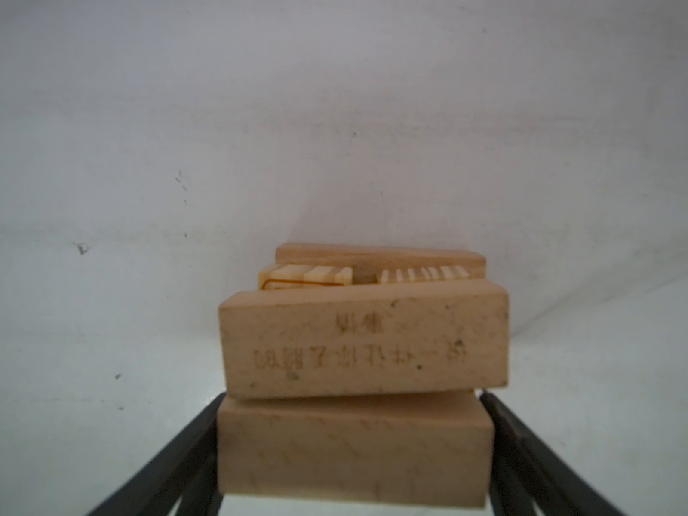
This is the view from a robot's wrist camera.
| sensor-to-spot at (591, 319) distance (inches) | 4.6 |
| direct distance the spot at (226, 86)–the spot at (369, 315) (inches) | 3.8 |
| the spot at (369, 315) vs the spot at (16, 147) closest | spot at (369, 315) |
| the spot at (142, 412) ↔ the spot at (591, 319) distance (inches) | 7.6 |
| camera-to-spot at (162, 403) distance (inches) | 5.2 |
| the spot at (142, 412) camera distance (inches) | 5.2 |
| the spot at (383, 379) camera distance (inches) | 3.1 |
| depth at the spot at (226, 86) (inches) | 4.3 |
